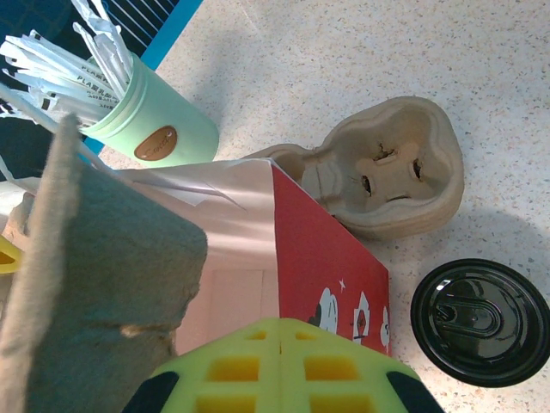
the round black lid left-right relation to gripper: right
forward distance from the gripper tips along the tool axis to the round black lid: 5 inches
